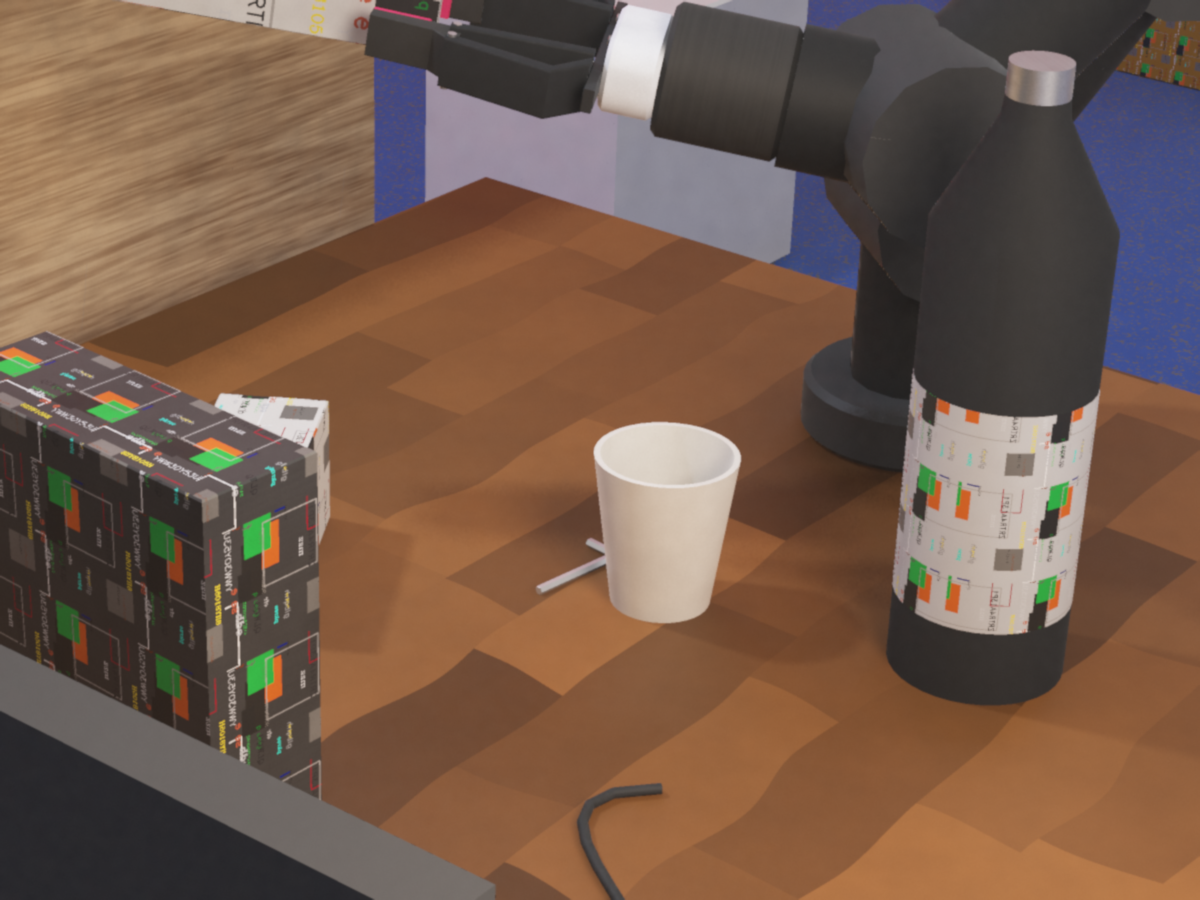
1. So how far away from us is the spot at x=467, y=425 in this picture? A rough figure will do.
5 ft
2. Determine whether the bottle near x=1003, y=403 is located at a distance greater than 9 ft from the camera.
no
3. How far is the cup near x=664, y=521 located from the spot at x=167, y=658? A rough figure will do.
1 ft
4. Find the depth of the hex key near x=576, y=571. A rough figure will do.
5 ft
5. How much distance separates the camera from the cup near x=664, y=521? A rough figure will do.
4 ft
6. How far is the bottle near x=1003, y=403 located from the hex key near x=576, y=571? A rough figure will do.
1 ft
